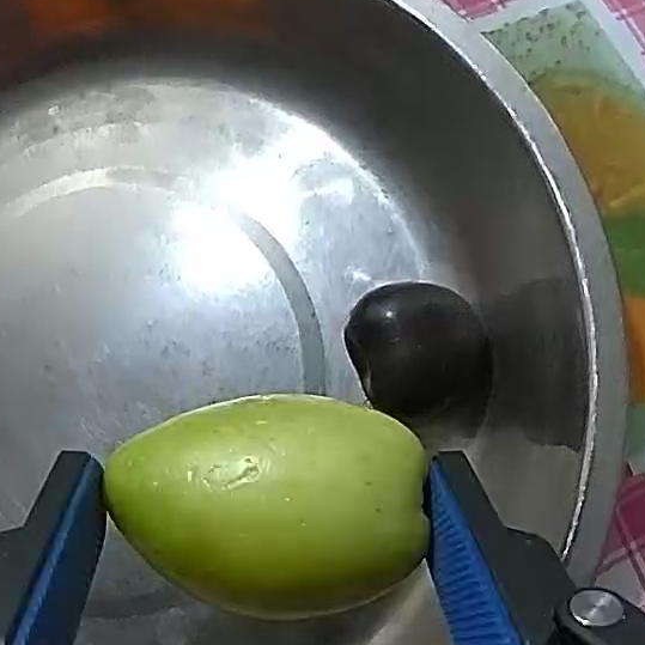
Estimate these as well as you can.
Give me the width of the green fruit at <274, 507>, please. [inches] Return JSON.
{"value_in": 1.9}

